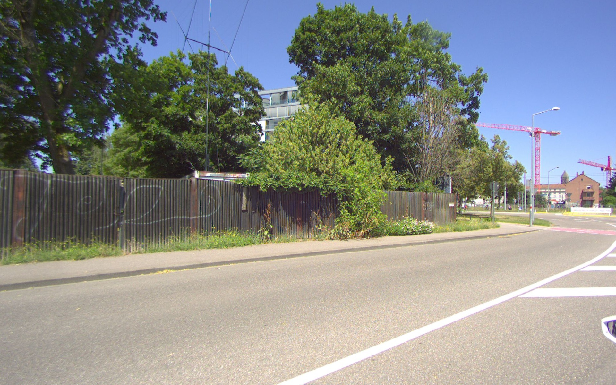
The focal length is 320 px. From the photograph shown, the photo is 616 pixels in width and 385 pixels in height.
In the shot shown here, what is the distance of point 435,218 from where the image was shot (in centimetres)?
1767

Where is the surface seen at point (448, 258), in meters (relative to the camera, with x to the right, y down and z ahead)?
(3.76, 1.65, 8.58)

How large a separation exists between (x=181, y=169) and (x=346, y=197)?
71.2 ft

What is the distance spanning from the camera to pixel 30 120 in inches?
639

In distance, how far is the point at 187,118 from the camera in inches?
1118

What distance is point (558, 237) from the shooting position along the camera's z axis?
14210 mm

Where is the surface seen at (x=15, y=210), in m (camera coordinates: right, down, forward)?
(-6.86, 0.34, 7.36)

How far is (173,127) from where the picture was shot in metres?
29.5

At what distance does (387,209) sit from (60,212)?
1249cm

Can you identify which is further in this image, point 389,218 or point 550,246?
point 389,218

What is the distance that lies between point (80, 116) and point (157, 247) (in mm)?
8212

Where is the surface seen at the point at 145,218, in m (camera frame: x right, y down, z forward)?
(-4.70, 0.64, 8.99)

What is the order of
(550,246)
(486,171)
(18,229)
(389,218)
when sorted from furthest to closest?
(486,171), (389,218), (550,246), (18,229)

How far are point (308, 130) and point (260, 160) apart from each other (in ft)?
32.0

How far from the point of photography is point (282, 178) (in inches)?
450

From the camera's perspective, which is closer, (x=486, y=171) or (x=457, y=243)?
(x=457, y=243)

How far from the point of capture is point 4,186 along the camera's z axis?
7284 millimetres

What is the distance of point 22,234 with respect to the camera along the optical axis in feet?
24.4

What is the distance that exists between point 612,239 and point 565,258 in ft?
24.4

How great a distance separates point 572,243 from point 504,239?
2212 mm

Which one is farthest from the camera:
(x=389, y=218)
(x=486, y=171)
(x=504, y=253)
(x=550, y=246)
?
(x=486, y=171)

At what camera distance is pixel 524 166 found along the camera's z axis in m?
34.0

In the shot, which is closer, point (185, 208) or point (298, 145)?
point (185, 208)
